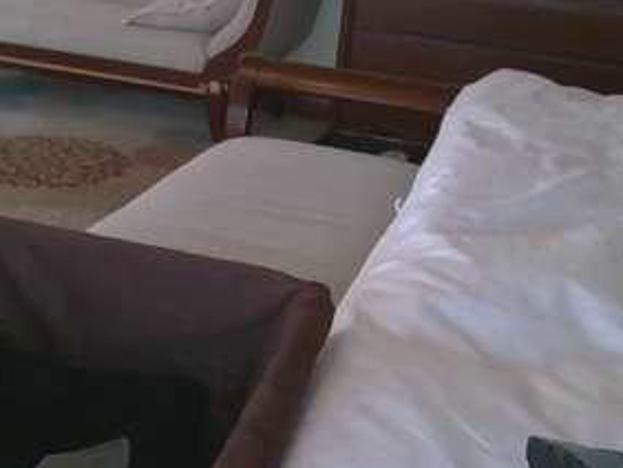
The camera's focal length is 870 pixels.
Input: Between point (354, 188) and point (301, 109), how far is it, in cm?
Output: They're about 219.3 centimeters apart.
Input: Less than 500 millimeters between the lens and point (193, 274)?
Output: No
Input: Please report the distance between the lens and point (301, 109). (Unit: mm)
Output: Around 3660 millimeters.
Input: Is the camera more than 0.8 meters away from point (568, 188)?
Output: Yes
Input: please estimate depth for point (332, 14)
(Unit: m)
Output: About 3.530 meters.
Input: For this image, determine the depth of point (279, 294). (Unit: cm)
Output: 61.8 centimeters or so.
